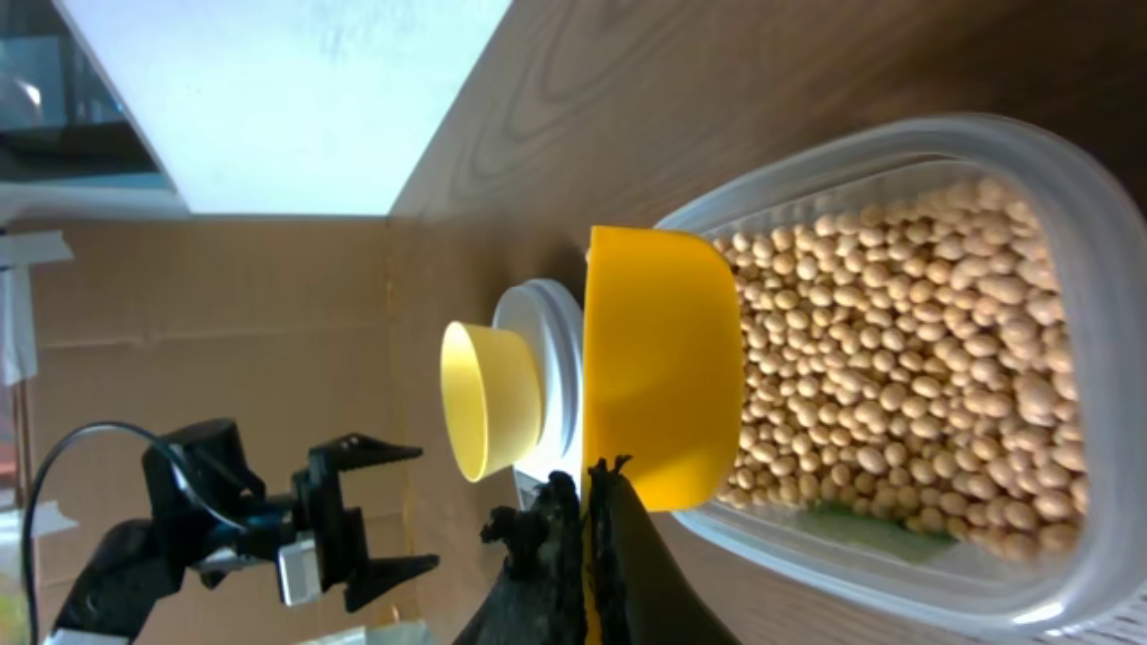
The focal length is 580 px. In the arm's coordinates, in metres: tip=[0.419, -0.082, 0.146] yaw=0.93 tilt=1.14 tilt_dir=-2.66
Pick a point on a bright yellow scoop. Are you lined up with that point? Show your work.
Bright yellow scoop: at (664, 314)
Going straight down, the gripper lands at: (975, 453)
Error right in the picture ≈ -0.011 m
Error up in the picture ≈ 0.035 m
Picture right, in the arm's axes = (cos(yaw), sin(yaw)) = (cos(0.93), sin(0.93)) = (0.598, 0.802)
Picture up, in the arm's axes = (-sin(yaw), cos(yaw)) = (-0.802, 0.598)
Move = error right × picture right + error up × picture up = -0.011 × (0.598, 0.802) + 0.035 × (-0.802, 0.598) = (-0.035, 0.012) m
Target = tip + move = (0.419, -0.082) + (-0.035, 0.012) = (0.384, -0.070) m
Length of the move = √((-0.035)² + 0.012²) = 0.037 m
Lined up (within 0.02 m)? 0.037 ≥ 0.02, so no
